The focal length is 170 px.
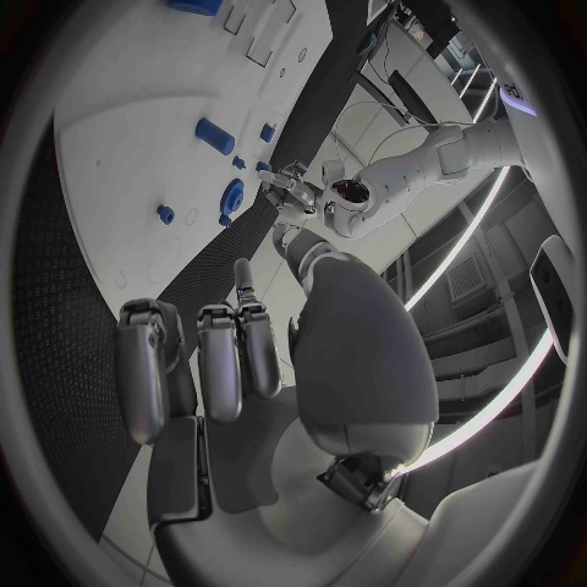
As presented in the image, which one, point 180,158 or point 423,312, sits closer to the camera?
point 180,158

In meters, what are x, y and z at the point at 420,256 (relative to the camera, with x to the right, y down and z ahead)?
(2.418, -0.539, 2.435)

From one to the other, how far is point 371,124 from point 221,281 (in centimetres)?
148.7

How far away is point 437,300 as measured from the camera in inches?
88.32

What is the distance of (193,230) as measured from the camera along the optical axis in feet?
0.767

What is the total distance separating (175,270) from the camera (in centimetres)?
23.4

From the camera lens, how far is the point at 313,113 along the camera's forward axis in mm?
453

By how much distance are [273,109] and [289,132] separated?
198mm

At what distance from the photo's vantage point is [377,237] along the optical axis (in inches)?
57.56

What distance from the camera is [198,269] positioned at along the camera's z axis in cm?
35.2

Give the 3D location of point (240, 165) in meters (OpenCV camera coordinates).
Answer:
(-0.077, -0.163, 0.229)

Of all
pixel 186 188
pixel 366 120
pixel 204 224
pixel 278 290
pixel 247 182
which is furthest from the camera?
pixel 278 290

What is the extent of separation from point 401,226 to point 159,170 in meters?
1.755

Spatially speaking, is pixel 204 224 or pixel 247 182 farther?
pixel 247 182

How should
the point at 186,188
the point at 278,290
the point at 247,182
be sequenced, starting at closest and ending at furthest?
the point at 186,188, the point at 247,182, the point at 278,290

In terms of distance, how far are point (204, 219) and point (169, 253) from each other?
81 millimetres

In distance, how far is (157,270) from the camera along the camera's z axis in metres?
0.185

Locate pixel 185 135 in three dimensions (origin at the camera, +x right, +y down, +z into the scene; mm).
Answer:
(-95, -117, 108)

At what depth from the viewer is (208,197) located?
22.3 cm

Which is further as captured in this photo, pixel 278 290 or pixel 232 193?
pixel 278 290

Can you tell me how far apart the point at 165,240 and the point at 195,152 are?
0.095m

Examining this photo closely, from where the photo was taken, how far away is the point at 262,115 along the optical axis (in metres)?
0.204

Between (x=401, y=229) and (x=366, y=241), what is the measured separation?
37.4 centimetres
